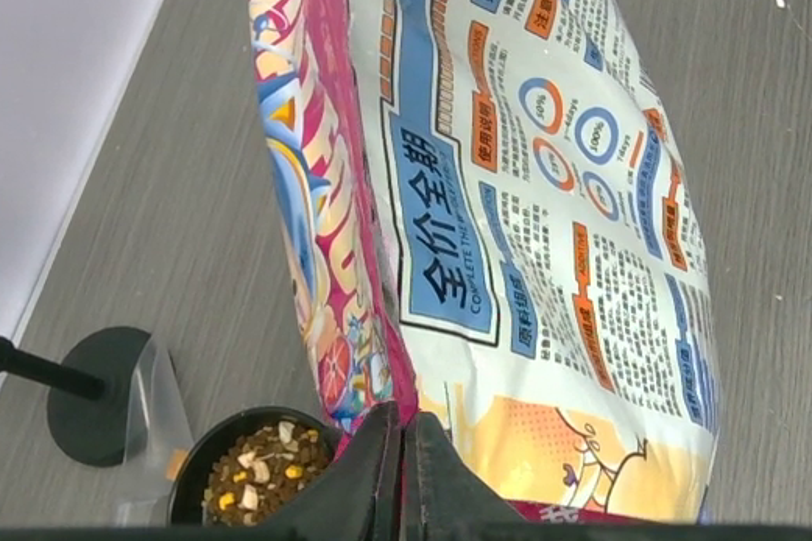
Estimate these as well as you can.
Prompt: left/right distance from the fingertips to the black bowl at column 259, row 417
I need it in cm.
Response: I'd say 9.4 cm to the left.

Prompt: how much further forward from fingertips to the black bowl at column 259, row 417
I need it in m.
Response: About 0.157 m along the axis.

